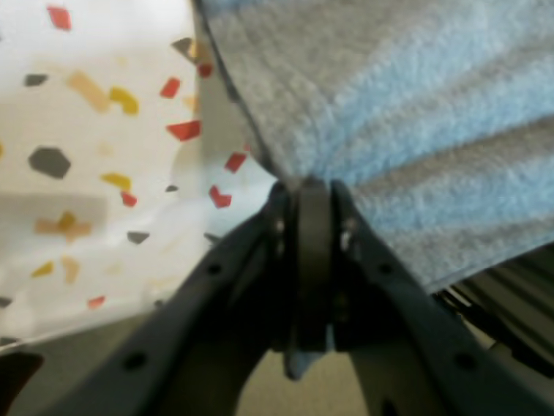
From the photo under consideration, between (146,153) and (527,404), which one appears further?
(146,153)

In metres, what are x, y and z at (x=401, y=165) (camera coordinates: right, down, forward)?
(0.055, -0.018, 0.171)

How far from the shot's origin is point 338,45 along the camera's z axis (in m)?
0.156

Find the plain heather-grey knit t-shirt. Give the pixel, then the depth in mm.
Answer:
(488, 94), 172 mm

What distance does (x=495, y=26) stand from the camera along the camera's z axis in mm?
172

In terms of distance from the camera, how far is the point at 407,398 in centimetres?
6.7

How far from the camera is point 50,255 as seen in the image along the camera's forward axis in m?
0.188

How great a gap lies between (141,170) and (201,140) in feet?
0.098

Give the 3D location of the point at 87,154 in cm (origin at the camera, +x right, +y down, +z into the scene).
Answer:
(-8.1, -2.3, 17.9)

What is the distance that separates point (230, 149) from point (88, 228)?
7.4cm

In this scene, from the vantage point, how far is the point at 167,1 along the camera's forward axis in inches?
6.56

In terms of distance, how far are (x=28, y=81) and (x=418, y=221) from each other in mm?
170

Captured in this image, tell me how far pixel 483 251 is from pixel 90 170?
0.185 m

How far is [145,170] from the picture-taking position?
18.6 centimetres

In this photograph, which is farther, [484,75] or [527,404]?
[484,75]

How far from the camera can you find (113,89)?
6.81 inches

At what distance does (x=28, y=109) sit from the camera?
16.8 centimetres
